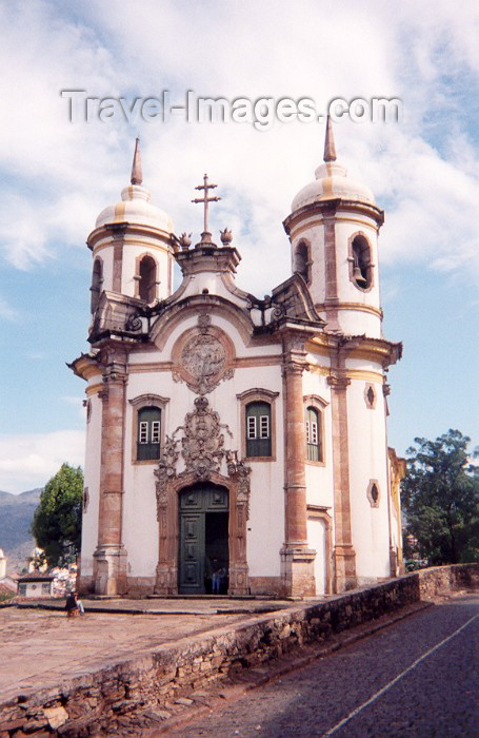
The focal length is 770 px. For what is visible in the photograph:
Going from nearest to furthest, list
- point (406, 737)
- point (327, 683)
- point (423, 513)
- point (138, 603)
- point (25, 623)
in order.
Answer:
point (406, 737)
point (327, 683)
point (25, 623)
point (138, 603)
point (423, 513)

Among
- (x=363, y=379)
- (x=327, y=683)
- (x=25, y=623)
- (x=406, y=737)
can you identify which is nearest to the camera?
(x=406, y=737)

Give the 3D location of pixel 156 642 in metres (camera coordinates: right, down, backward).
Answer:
(-1.31, 4.29, -12.11)

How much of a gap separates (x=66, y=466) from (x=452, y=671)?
34.2m

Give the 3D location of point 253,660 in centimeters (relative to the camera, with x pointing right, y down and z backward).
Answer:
(19, 400, -1059)

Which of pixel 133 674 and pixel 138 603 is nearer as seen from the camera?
pixel 133 674

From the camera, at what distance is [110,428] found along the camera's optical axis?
77.9ft

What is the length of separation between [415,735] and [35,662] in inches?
212

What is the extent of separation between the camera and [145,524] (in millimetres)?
23109

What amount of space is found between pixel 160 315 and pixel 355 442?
7.35 metres

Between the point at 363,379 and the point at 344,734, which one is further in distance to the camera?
the point at 363,379

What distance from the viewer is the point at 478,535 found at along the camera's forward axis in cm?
4219

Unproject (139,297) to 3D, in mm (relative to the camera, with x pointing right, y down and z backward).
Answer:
(-3675, -2612, -28312)

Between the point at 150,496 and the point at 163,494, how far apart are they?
0.49m

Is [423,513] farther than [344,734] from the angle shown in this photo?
Yes

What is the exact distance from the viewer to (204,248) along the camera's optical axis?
968 inches

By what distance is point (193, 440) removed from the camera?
915 inches

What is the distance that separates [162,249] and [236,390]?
8028mm

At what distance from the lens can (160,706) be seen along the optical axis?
27.5 ft

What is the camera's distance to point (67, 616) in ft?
58.5

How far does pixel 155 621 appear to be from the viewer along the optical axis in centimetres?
1620

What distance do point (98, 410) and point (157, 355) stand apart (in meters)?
2.83

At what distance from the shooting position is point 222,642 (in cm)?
992
